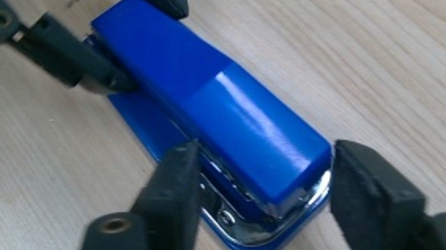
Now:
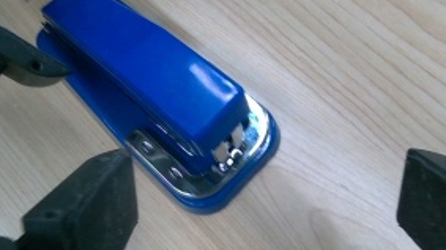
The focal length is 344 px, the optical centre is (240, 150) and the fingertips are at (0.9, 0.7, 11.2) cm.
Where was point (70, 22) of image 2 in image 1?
[125, 43]
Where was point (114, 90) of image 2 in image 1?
[164, 117]
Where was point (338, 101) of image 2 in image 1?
[405, 143]
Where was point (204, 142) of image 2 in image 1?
[280, 203]
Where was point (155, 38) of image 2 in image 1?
[225, 74]
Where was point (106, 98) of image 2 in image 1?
[152, 123]
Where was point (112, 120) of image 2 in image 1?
[156, 147]
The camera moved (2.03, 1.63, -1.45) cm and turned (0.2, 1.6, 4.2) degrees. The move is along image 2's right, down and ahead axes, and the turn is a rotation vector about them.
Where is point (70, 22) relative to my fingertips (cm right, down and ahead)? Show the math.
Match in image 1: (125, 43)
Lens distortion: small
With the camera's turn undone = (125, 43) rotated by (-0.2, -1.6, -4.2) degrees = (107, 52)
Shift in x = 107 - 70 = 37 px
Pixels from centre = 107 - 240 = -133 px
Depth = (focal length * move right - pixels from centre * move ahead) / shift = (344 * 2.03 - (-133) * (-1.45)) / 37 = (698.32 - 192.85) / 37 = 505.47 / 37 = 13.7 cm
Right of the camera = (x - centre x) * depth / focal length = (70 - 240) * 13.7 / 344 = -6.8 cm
Down from the camera = (y - centre y) * depth / focal length = (22 - 150) * 13.7 / 344 = -5.1 cm
Offset = (right, down, depth) - fingertips = (-6.8, -5.1, 13.7) - (0.9, 0.7, 11.2) = (-7.7, -5.8, 2.5) cm
Between the fingers? no
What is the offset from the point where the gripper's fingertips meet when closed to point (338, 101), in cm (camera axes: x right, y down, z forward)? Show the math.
Match in image 1: (405, 143)
Lens distortion: small
With the camera's turn undone = (405, 143) rotated by (-0.2, -1.6, -4.2) degrees = (392, 133)
Shift in x = 392 - 338 = 54 px
Pixels from centre = 392 - 240 = 152 px
Depth = (focal length * move right - pixels from centre * move ahead) / shift = (344 * 2.03 - 152 * (-1.45)) / 54 = (698.32 - (-220.4)) / 54 = 918.72 / 54 = 17.0 cm
Right of the camera = (x - centre x) * depth / focal length = (338 - 240) * 17.0 / 344 = 4.8 cm
Down from the camera = (y - centre y) * depth / focal length = (101 - 150) * 17.0 / 344 = -2.4 cm
Offset = (right, down, depth) - fingertips = (4.8, -2.4, 17.0) - (0.9, 0.7, 11.2) = (3.9, -3.1, 5.8) cm
Between the fingers? no
